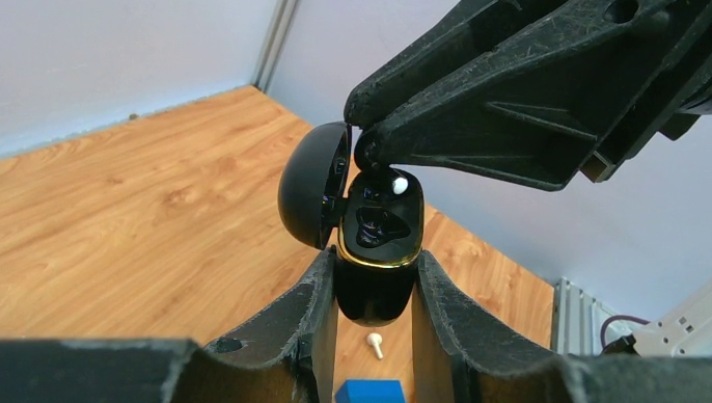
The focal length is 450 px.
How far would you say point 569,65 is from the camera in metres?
0.137

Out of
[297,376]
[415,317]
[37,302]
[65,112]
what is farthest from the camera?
[65,112]

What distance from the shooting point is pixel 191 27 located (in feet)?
2.274

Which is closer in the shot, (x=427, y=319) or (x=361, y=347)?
(x=427, y=319)

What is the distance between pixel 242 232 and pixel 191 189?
95 mm

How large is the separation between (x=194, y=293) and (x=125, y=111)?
1.111 feet

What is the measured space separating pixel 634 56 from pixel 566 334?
0.692m

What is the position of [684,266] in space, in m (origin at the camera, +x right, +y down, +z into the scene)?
(0.579, 0.115, 0.751)

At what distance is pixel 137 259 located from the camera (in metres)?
0.500

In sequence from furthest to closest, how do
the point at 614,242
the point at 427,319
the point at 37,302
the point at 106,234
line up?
1. the point at 614,242
2. the point at 106,234
3. the point at 37,302
4. the point at 427,319

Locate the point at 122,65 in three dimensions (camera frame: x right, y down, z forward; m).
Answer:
(-0.316, -0.184, 0.625)

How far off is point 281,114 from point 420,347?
80.0 centimetres

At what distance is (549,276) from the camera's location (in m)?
0.864

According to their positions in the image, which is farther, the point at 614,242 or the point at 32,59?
the point at 614,242

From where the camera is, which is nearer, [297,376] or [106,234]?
[297,376]

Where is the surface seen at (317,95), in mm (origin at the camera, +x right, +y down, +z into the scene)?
(-78, -217, 922)

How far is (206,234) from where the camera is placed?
567mm

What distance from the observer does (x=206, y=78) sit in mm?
799

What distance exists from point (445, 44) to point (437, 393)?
0.106m

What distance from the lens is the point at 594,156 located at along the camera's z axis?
16.4 cm

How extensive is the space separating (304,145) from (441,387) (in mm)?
73

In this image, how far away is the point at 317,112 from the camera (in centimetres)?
93.8

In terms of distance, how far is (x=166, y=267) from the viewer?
1.659 feet
